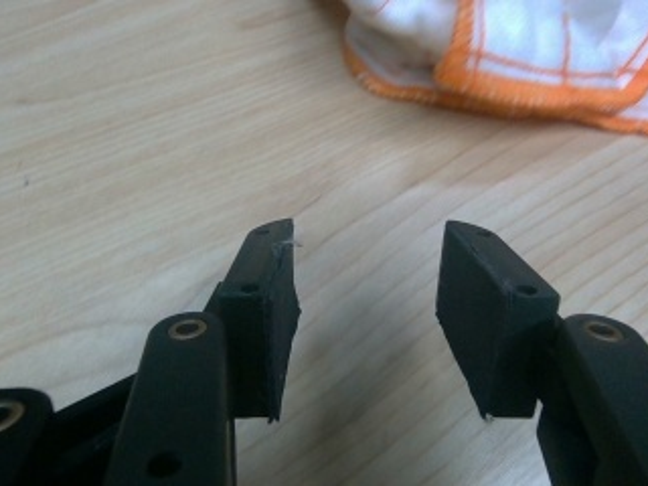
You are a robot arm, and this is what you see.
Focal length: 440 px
the spot at pixel x=67, y=39 camera distance = 18.2 centimeters
the spot at pixel x=387, y=106 vs the spot at pixel x=586, y=335 depth delta = 9.4 centimeters
distance from camera to the spot at pixel x=25, y=294 = 12.8 centimeters
est. distance the spot at pixel x=25, y=294 to the spot at pixel x=67, y=39 = 11.5 centimeters
the spot at pixel x=612, y=171 z-depth = 14.6 centimeters
3D dist the spot at pixel x=387, y=106 to the spot at pixel x=612, y=171 = 8.0 centimeters
